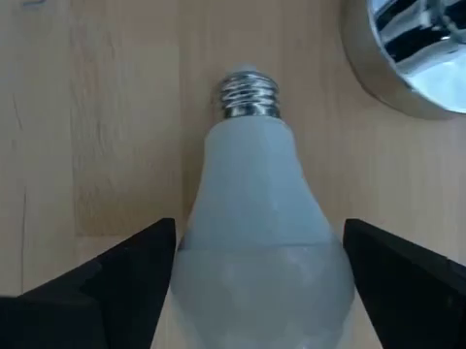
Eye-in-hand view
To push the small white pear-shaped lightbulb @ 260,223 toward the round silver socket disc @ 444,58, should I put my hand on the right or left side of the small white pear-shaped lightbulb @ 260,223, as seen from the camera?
Left
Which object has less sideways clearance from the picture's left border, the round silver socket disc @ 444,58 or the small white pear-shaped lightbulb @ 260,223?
The small white pear-shaped lightbulb
